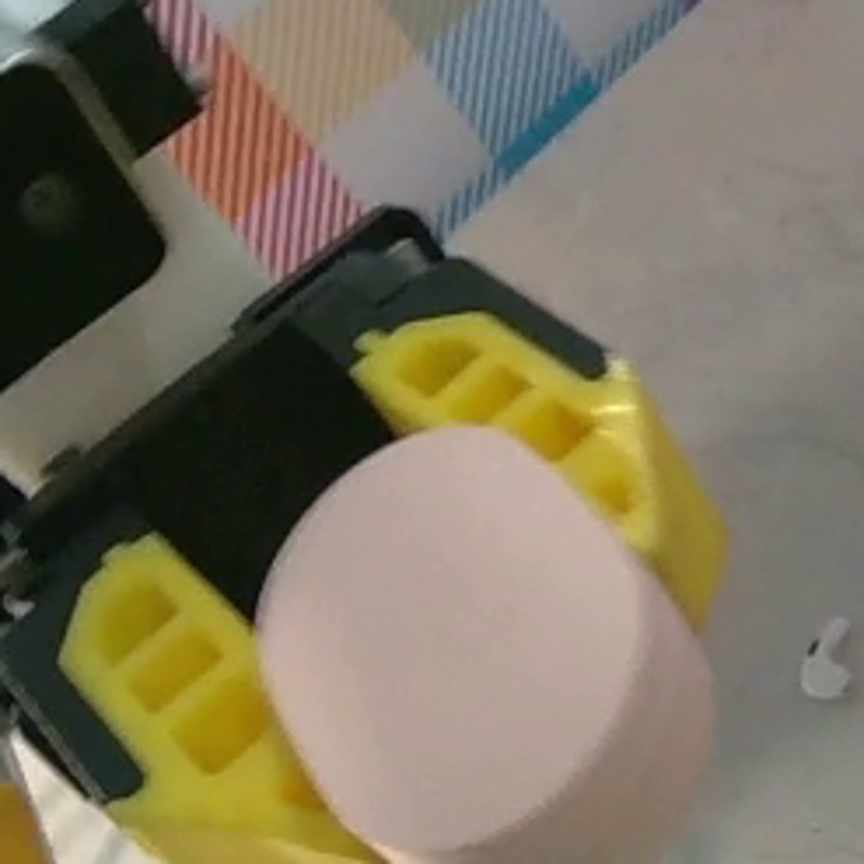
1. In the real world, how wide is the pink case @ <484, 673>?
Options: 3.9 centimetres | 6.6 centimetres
3.9 centimetres
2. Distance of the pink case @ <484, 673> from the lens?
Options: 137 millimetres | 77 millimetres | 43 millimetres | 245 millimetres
137 millimetres
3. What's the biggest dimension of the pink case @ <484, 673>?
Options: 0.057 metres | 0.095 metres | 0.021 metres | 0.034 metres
0.057 metres
